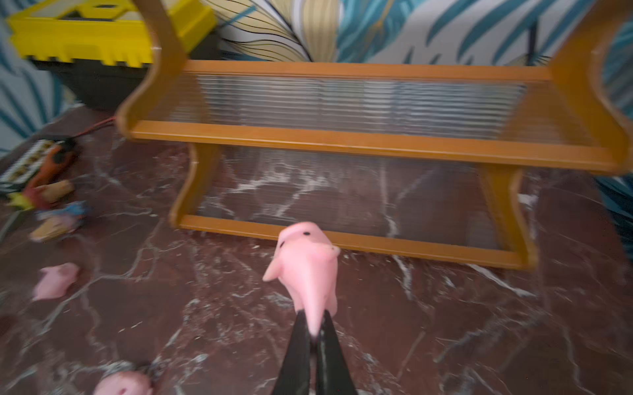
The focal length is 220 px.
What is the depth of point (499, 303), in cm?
28.1
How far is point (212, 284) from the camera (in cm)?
31.2
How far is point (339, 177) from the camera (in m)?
0.394
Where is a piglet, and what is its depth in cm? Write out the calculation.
Pixel: (304, 265)
Edges: (289, 292), (339, 249)
Span in the image = √((339 − 289)² + (292 − 249)²) = 66 px
Real span ≈ 2.6 cm
Distance = focal length × real span / span in the image = 220 × 2.6 / 66 = 8.7 cm
